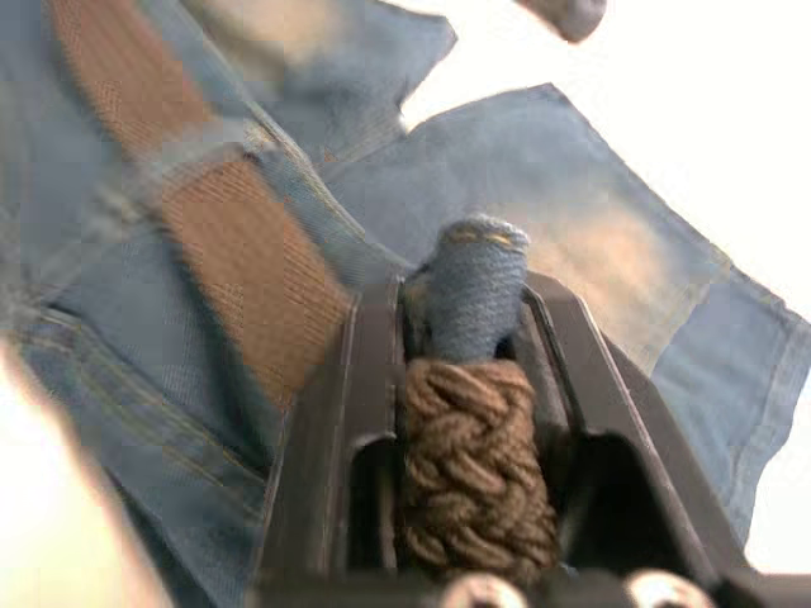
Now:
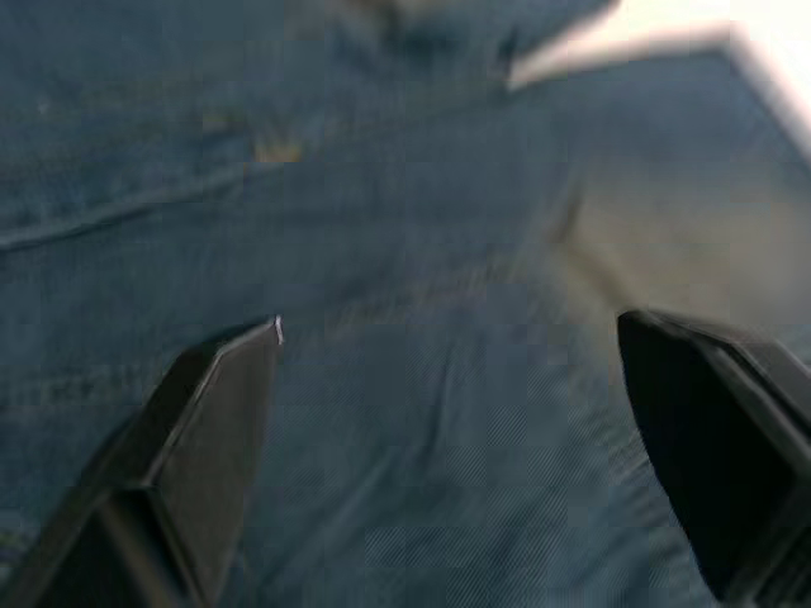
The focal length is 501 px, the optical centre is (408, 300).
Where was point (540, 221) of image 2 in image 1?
hidden
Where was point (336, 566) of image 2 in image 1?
out of view
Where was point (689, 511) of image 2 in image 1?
on the gripper
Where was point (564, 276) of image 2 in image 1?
hidden
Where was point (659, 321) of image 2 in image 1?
on the gripper
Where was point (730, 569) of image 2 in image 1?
on the gripper
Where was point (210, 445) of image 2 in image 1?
on the gripper
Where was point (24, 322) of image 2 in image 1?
out of view
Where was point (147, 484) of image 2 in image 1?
on the gripper
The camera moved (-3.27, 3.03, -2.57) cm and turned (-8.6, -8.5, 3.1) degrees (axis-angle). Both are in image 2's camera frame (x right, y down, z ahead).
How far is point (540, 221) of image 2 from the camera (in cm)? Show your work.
In image 1: hidden, so can't triangulate
Depth ≈ 27.9 cm
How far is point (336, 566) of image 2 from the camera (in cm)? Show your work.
In image 1: out of view, so can't triangulate
Depth ≈ 17.1 cm
